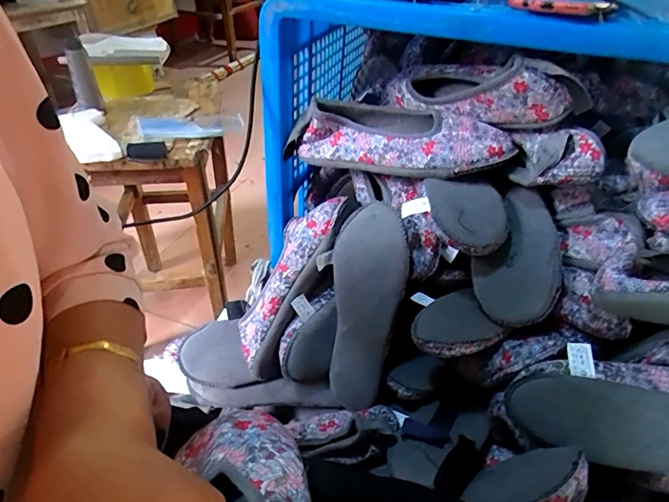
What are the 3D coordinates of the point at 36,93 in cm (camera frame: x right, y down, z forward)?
(-15.8, -8.4, 23.6)

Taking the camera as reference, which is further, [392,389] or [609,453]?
[392,389]

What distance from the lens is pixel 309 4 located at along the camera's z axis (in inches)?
17.50

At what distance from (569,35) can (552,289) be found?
0.740 feet

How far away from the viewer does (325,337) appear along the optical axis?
0.58 metres

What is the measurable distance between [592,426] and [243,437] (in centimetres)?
31.4

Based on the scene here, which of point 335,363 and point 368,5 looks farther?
point 335,363

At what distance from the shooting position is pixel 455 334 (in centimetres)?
45.8

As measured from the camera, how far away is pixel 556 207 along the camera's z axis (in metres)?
0.51

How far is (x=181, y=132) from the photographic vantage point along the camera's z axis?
668 mm

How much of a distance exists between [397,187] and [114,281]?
359 mm

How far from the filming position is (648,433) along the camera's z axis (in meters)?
0.38

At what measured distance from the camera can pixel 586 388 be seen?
1.320 ft

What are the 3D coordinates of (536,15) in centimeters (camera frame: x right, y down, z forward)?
(18.4, -21.5, 40.6)

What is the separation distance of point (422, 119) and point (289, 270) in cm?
23.9

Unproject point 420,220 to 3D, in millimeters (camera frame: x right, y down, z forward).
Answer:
(103, -37, 528)

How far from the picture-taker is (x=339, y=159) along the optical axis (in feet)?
1.73

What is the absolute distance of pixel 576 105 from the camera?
40.4 centimetres

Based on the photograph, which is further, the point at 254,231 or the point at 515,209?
the point at 254,231

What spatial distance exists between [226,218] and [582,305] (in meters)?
0.79

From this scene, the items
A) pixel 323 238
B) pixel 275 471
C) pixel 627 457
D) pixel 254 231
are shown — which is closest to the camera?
pixel 275 471

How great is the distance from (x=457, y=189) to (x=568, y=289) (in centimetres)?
15.8

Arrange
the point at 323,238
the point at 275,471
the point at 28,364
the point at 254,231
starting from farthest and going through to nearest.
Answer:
the point at 254,231 → the point at 323,238 → the point at 275,471 → the point at 28,364
